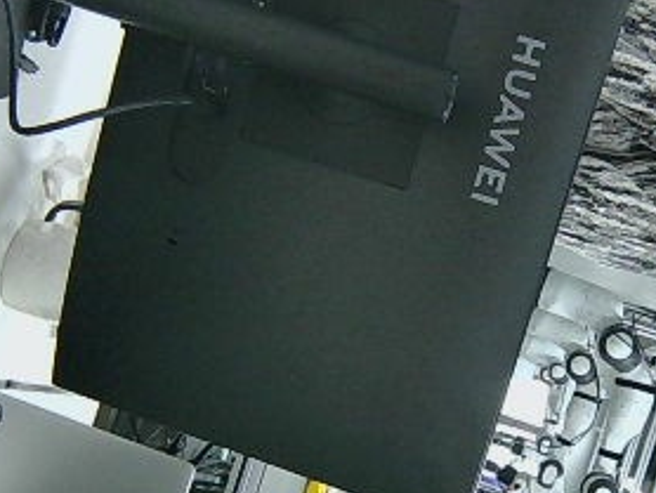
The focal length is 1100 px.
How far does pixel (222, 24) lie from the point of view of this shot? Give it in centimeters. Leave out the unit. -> 65.8
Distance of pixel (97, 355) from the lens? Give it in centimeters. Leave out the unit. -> 79.8
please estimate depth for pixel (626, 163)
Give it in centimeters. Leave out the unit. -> 129.9
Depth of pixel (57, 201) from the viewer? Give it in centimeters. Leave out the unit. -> 97.6
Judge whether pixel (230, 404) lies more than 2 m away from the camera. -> no
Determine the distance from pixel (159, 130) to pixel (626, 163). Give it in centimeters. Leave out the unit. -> 70.4
